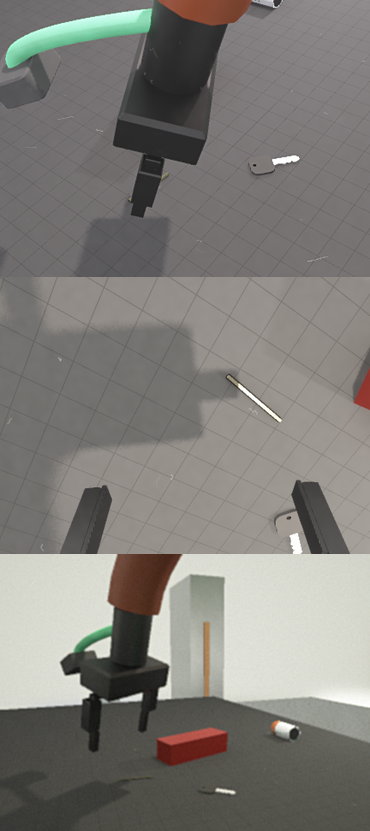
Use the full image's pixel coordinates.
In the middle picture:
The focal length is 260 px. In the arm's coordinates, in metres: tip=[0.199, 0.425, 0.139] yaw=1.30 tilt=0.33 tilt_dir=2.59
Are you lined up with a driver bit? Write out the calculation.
Driver bit: pixel (253, 397)
Going straight down, the gripper lands at: (189, 424)
Error right in the picture ≈ 0.044 m
Error up in the picture ≈ 0.018 m
Picture right, in the arm's axes = (cos(yaw), sin(yaw)) = (cos(1.30), sin(1.30)) = (0.267, 0.964)
Picture up, in the arm's axes = (-sin(yaw), cos(yaw)) = (-0.964, 0.267)
Move = error right × picture right + error up × picture up = 0.044 × (0.267, 0.964) + 0.018 × (-0.964, 0.267) = (-0.006, 0.047) m
New position = tip + move = (0.199, 0.425) + (-0.006, 0.047) = (0.193, 0.472) m
Distance to move = √((-0.006)² + 0.047²) = 0.047 m
Lined up (within 0.02 m)? 0.047 ≥ 0.02, so no
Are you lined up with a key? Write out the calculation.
Key: pixel (289, 528)
Going straight down, the gripper lands at: (189, 424)
Error right in the picture ≈ 0.082 m
Error up in the picture ≈ -0.099 m
Picture right, in the arm's axes = (cos(yaw), sin(yaw)) = (cos(1.30), sin(1.30)) = (0.267, 0.964)
Picture up, in the arm's axes = (-sin(yaw), cos(yaw)) = (-0.964, 0.267)
Move = error right × picture right + error up × picture up = 0.082 × (0.267, 0.964) + (-0.099) × (-0.964, 0.267) = (0.117, 0.053) m
New position = tip + move = (0.199, 0.425) + (0.117, 0.053) = (0.316, 0.478) m
Distance to move = √(0.117² + 0.053²) = 0.128 m
Lined up (within 0.02 m)? 0.128 ≥ 0.02, so no
